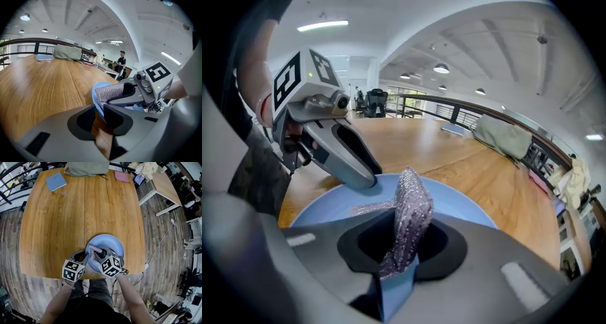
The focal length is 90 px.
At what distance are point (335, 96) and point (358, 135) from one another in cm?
6.6

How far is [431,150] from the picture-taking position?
0.29 m

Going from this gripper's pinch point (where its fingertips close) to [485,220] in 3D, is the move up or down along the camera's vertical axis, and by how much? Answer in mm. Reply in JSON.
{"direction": "down", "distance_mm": 32}

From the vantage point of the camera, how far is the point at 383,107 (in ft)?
7.20

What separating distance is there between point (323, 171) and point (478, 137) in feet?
2.39

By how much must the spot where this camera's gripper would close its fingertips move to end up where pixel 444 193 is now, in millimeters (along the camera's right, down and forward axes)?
(72, -3, 33)

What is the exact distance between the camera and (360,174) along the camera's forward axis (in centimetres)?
9.8

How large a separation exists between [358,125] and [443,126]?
509 mm

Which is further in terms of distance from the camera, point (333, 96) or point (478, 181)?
point (478, 181)

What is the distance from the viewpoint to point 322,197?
9.1cm

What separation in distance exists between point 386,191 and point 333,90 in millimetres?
157

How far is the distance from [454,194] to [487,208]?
3.56 inches

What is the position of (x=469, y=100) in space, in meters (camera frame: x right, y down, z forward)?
(3.808, -3.549, 4.270)

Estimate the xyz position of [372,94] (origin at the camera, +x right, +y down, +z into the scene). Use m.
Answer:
(-0.706, -1.499, 1.808)

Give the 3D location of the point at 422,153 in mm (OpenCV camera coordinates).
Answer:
(52, -24, 267)

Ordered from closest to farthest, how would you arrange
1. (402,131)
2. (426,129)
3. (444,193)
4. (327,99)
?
(327,99)
(444,193)
(402,131)
(426,129)

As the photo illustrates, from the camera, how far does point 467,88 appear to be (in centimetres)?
390.1

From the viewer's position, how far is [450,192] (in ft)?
0.45

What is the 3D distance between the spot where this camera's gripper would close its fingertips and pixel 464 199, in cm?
10.3

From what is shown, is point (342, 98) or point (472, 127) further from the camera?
point (472, 127)

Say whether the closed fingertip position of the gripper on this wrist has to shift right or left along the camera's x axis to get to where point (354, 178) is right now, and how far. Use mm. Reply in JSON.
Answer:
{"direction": "left", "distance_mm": 49}

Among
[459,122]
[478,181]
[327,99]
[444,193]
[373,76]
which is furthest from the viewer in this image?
[373,76]

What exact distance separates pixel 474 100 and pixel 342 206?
6.66m

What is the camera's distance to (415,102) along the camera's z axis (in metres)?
5.51

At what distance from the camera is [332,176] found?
0.16 meters

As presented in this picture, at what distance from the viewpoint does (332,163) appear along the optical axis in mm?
86

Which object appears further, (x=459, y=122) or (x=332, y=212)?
(x=459, y=122)
